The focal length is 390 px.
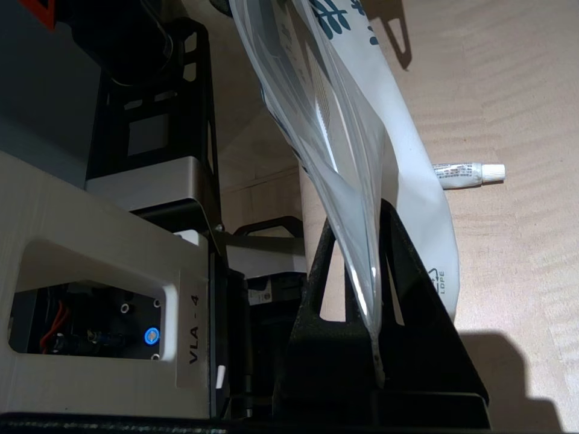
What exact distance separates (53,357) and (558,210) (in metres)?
0.284

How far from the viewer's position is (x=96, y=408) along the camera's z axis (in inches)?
9.56

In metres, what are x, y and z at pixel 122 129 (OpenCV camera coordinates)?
(-0.202, -0.107, 0.498)

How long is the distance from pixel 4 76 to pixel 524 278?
1007 mm

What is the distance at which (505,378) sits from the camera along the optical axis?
0.181 meters

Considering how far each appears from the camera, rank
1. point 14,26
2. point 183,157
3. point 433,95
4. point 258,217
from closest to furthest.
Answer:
1. point 433,95
2. point 183,157
3. point 14,26
4. point 258,217

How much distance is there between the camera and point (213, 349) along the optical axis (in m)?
0.375

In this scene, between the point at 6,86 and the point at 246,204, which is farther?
the point at 246,204

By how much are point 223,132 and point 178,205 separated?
39.48 inches

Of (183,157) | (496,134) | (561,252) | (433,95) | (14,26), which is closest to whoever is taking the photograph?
(561,252)

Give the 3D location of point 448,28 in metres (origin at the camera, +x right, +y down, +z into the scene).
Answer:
(0.112, -0.133, 0.263)

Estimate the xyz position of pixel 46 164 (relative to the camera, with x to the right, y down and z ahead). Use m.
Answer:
(-0.576, -0.126, 0.984)

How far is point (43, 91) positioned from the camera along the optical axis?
90.0 cm

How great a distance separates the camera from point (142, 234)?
31.7cm

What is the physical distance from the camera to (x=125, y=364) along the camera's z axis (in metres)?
0.271

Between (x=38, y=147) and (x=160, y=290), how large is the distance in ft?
2.644

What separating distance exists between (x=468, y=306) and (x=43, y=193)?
0.245 metres

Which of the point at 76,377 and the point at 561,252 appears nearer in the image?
the point at 561,252

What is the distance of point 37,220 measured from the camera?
8.94 inches

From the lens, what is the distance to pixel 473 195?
0.711ft

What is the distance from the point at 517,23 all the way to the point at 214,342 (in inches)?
14.13

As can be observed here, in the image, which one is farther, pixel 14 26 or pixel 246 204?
pixel 246 204

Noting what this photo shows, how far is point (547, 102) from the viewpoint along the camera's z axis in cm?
21.8
